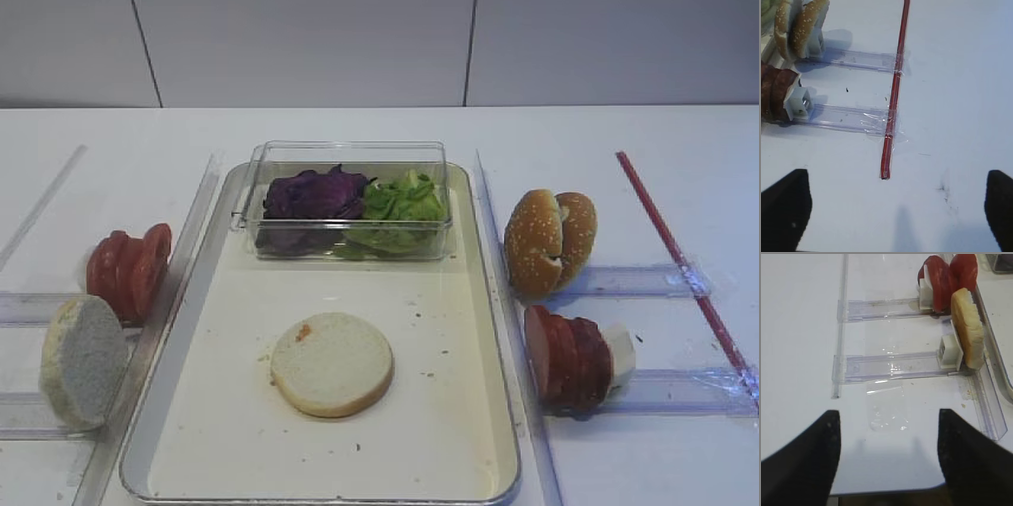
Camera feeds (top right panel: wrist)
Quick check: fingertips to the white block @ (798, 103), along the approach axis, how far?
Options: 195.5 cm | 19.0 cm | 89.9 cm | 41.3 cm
19.0 cm

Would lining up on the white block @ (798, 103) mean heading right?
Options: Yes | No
No

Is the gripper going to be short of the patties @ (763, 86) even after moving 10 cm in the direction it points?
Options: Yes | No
Yes

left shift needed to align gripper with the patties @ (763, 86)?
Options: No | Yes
Yes

